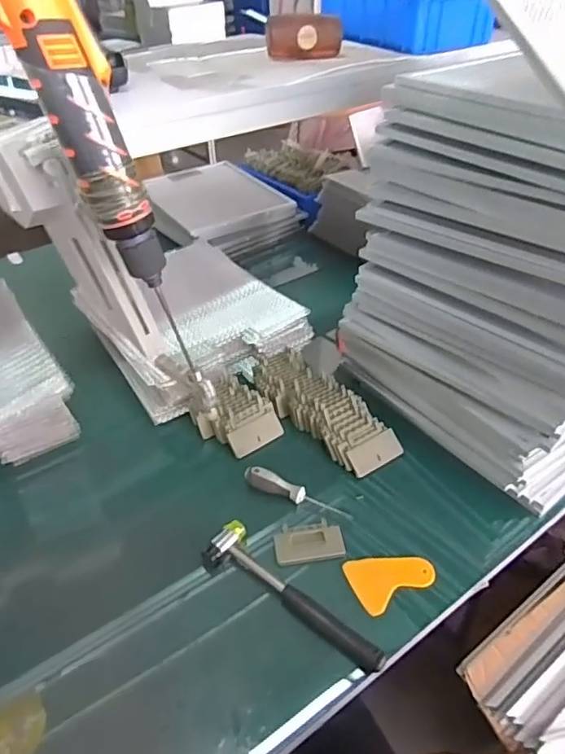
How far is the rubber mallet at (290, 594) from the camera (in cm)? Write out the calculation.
Opposite edges: (218, 532), (373, 673)
True span across the view ≈ 24.3 cm
Span in the image = √((373 - 218)² + (673 - 532)²) = 210 px
Focal length ≈ 540 px
Distance = focal length · true span / span in the image = 540 · 24.3 / 210 = 62.5 cm
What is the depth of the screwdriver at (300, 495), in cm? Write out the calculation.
Opposite edges: (245, 472), (352, 516)
True span across the view ≈ 15.8 cm
Span in the image = √((352 - 245)² + (516 - 472)²) = 116 px
Distance = focal length · true span / span in the image = 540 · 15.8 / 116 = 73.6 cm
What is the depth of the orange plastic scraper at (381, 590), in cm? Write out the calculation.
Opposite edges: (344, 576), (436, 576)
True span across the view ≈ 11.3 cm
Span in the image = 436 - 344 = 92 px
Distance = focal length · true span / span in the image = 540 · 11.3 / 92 = 66.3 cm
